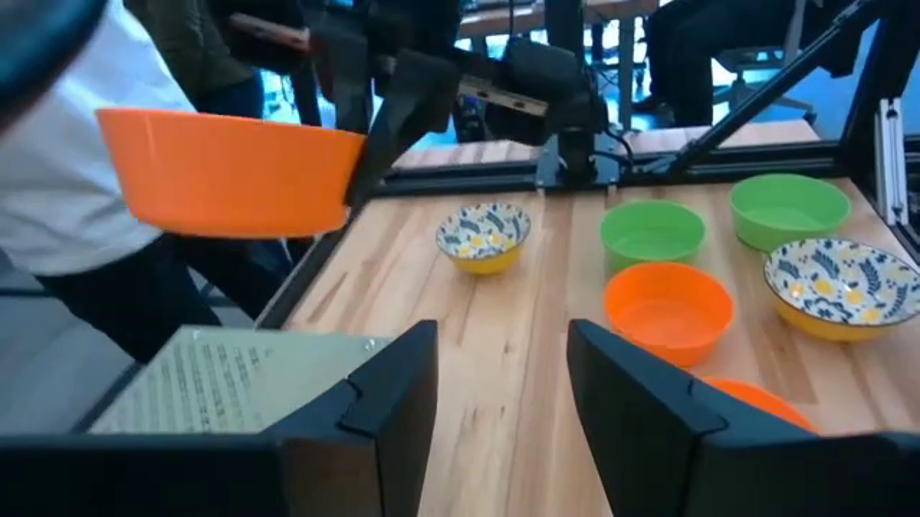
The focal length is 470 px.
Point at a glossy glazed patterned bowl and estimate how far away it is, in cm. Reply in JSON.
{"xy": [844, 287], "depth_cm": 46.3}
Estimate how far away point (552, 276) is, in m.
0.587
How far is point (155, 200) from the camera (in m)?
0.176
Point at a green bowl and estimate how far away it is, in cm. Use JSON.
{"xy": [791, 207], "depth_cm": 57.7}
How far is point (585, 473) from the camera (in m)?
0.388
